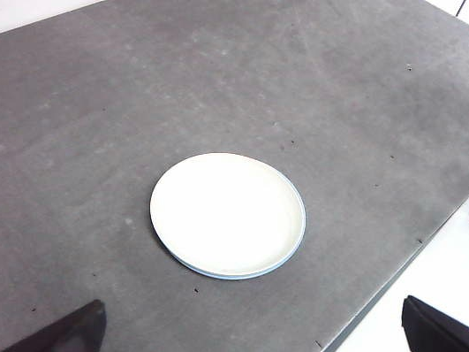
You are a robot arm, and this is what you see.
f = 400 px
Relative to the gripper, the white plate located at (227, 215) is on the left.
In the gripper's forward direction, the gap from the tips to the white plate measures 0.416 meters.
